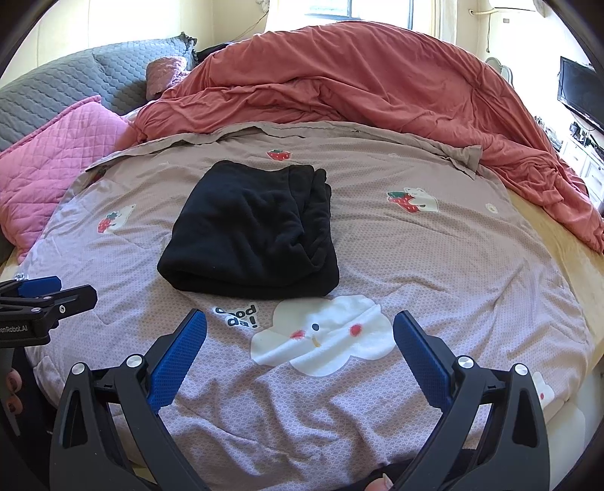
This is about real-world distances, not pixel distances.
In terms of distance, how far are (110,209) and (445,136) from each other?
0.871 metres

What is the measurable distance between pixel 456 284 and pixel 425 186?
0.769 ft

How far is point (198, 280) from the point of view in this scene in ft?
0.770

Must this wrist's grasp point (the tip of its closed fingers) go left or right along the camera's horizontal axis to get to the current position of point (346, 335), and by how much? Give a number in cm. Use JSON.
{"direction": "right", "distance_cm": 4.2}

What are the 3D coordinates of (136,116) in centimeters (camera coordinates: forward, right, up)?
(65.8, -67.8, 54.5)

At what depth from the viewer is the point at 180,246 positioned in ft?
0.767

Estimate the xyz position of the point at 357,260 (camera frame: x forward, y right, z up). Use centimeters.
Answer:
(28.0, 7.1, -1.5)

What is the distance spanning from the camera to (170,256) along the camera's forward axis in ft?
0.742

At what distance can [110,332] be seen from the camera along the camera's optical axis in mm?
192

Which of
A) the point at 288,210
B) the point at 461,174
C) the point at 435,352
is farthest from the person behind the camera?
the point at 461,174

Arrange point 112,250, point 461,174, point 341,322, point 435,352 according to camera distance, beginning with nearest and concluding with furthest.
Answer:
point 435,352
point 341,322
point 112,250
point 461,174

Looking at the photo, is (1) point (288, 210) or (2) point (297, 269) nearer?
(2) point (297, 269)

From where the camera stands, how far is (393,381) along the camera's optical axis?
164 mm

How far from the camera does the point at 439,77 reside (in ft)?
1.678

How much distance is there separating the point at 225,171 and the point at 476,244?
42.6 cm

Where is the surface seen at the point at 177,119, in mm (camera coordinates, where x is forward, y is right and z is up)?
(563, -380, 398)

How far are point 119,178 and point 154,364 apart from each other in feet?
2.083

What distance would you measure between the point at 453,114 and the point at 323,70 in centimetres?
44.3

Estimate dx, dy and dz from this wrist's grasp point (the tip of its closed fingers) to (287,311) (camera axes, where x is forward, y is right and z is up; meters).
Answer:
(0.100, -0.014, -0.028)

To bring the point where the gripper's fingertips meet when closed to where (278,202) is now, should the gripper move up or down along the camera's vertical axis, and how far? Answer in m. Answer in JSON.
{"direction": "up", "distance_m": 0.092}

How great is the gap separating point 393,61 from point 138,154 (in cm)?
82.0

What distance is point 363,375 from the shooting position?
0.173 m

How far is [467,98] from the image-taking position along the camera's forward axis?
522mm

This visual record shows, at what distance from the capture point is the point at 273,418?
0.497 ft

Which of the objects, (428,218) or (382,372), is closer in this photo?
(382,372)

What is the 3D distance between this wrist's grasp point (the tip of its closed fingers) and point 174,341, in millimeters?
73

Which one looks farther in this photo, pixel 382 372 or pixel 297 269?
pixel 297 269
